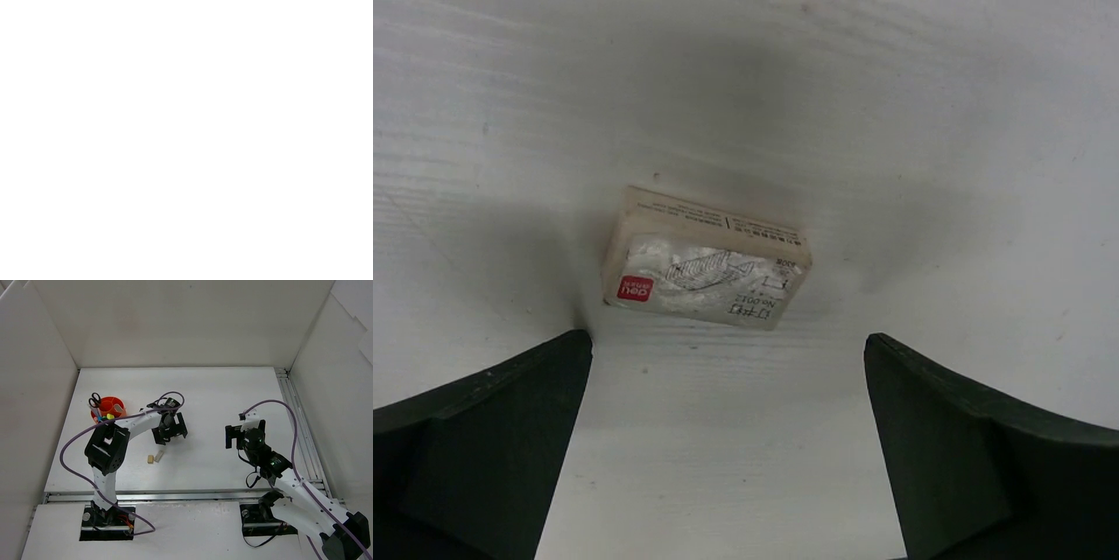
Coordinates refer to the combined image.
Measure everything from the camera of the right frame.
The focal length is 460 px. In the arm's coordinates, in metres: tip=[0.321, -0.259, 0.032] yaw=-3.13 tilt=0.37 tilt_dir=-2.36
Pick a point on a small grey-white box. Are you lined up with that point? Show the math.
Small grey-white box: pixel (707, 274)
Where the gripper would land: (718, 322)
Offset right in the image ≈ -0.006 m
Offset up in the image ≈ 0.032 m
Image right, in the arm's axes = (cos(yaw), sin(yaw)) = (cos(-3.13), sin(-3.13)) = (-1.000, -0.012)
Image up, in the arm's axes = (-sin(yaw), cos(yaw)) = (0.012, -1.000)
Move = offset right × image right + offset up × image up = -0.006 × (-1.000, -0.012) + 0.032 × (0.012, -1.000) = (0.006, -0.032) m
New position = tip + move = (0.321, -0.259) + (0.006, -0.032) = (0.327, -0.291) m
Length of the move = √(0.006² + (-0.032)²) = 0.033 m
Lined up (within 0.02 m)? 0.033 ≥ 0.02, so no
